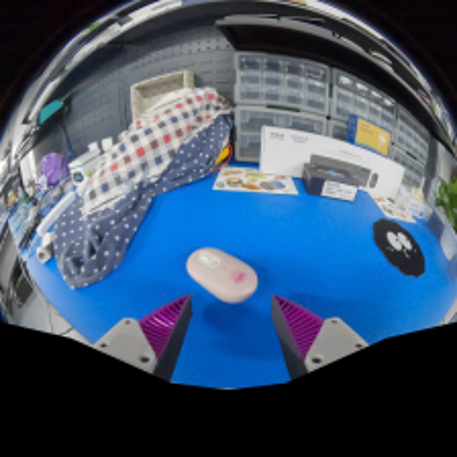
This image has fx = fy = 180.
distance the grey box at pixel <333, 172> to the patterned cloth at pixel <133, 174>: 50.7 cm
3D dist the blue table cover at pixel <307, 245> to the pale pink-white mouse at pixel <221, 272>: 16.2 cm
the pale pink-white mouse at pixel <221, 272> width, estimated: 5.7 cm
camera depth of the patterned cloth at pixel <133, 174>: 35.0 cm
